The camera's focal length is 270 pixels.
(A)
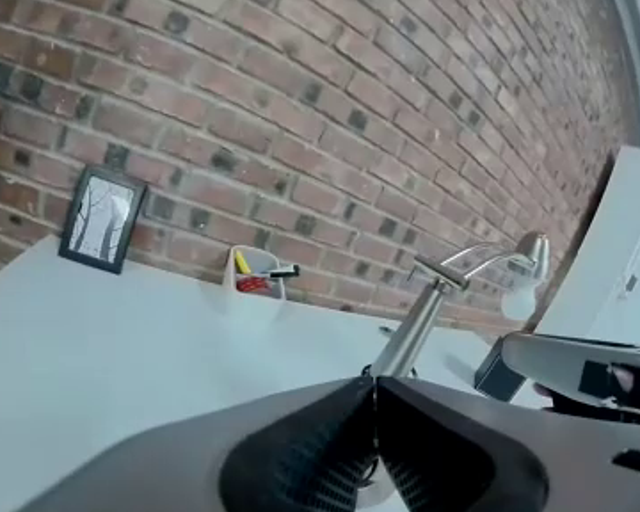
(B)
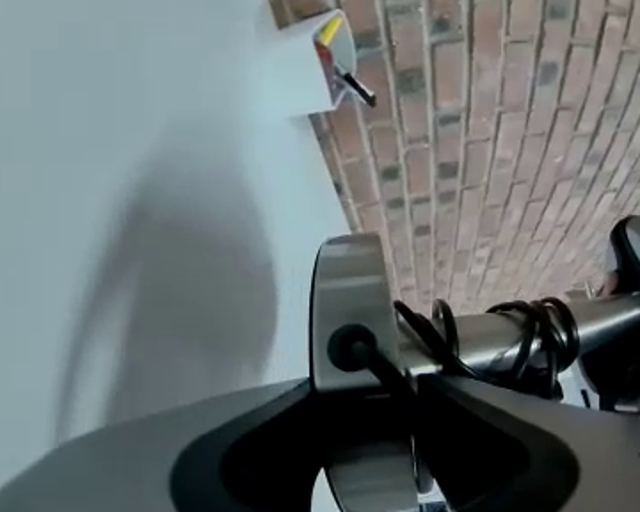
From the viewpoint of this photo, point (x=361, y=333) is 8.6 centimeters away.
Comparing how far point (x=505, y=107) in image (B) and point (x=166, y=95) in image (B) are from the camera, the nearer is point (x=166, y=95) in image (B).
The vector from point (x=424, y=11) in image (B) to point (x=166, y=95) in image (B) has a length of 33.9 centimeters.
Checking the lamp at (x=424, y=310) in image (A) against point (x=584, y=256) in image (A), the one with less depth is the lamp at (x=424, y=310) in image (A).
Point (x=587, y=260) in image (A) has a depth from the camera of 90.5 centimeters.
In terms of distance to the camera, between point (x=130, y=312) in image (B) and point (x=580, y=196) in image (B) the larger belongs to point (x=580, y=196) in image (B).
